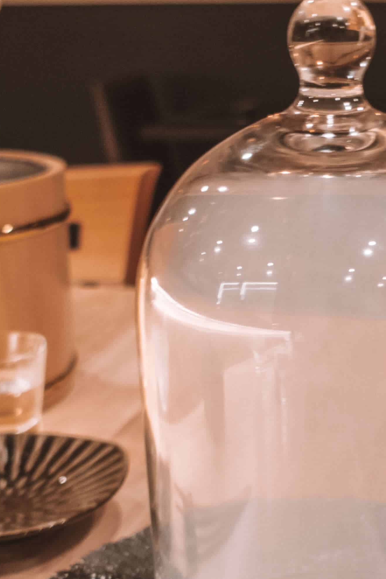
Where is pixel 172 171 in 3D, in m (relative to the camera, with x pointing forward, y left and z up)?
(2.54, 0.05, 0.30)

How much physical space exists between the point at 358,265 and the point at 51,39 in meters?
2.79

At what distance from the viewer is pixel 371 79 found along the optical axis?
8.97ft

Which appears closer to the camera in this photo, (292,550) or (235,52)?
(292,550)

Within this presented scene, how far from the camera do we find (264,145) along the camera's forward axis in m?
0.44

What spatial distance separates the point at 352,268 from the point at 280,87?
2485 mm

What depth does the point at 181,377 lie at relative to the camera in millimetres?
455

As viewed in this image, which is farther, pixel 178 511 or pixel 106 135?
pixel 106 135

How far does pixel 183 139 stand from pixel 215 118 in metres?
0.52

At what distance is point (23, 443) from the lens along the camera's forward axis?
71 centimetres

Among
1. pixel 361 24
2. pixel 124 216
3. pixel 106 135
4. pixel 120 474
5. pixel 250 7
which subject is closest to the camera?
pixel 361 24

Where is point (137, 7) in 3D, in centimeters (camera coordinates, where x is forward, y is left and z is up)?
(295, 16, 82)

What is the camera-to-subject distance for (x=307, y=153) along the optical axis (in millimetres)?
422

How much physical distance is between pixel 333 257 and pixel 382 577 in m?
0.15

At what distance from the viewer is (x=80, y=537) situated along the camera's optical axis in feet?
2.09

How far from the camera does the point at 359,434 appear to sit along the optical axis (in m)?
0.48

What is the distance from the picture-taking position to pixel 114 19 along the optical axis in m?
2.99

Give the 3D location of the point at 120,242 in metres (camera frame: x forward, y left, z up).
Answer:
(1.48, 0.10, 0.07)

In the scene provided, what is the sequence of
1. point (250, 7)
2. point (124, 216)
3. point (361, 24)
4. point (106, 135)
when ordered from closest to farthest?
point (361, 24), point (124, 216), point (106, 135), point (250, 7)

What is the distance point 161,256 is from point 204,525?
127mm

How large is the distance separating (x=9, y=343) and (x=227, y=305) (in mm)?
383

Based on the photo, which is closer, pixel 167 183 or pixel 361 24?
pixel 361 24

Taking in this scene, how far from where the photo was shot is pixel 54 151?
322cm
